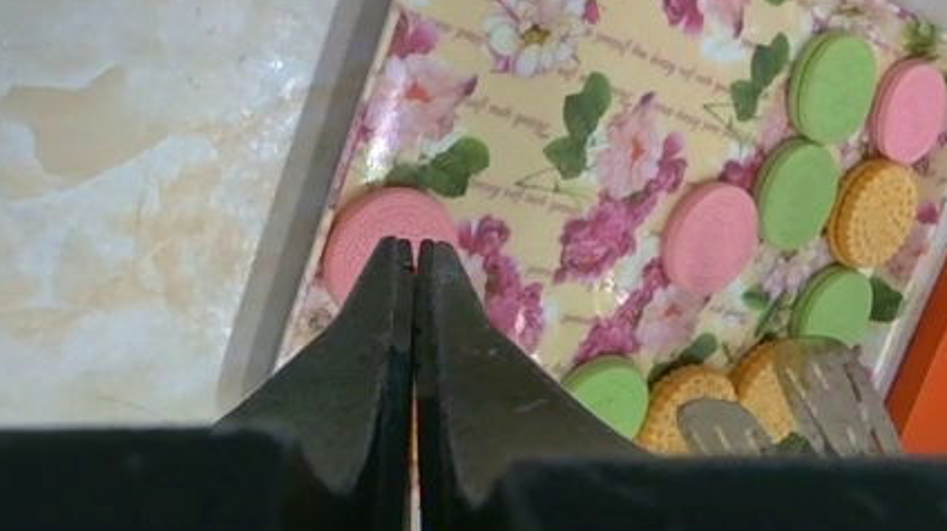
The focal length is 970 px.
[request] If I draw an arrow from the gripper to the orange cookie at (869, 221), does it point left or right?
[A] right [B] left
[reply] [A]
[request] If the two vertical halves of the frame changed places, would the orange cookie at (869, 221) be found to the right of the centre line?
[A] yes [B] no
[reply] [B]
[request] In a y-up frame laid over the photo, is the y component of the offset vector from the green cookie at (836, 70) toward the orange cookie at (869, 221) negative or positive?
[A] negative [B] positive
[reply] [A]
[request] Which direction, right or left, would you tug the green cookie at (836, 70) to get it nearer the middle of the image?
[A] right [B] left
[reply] [B]
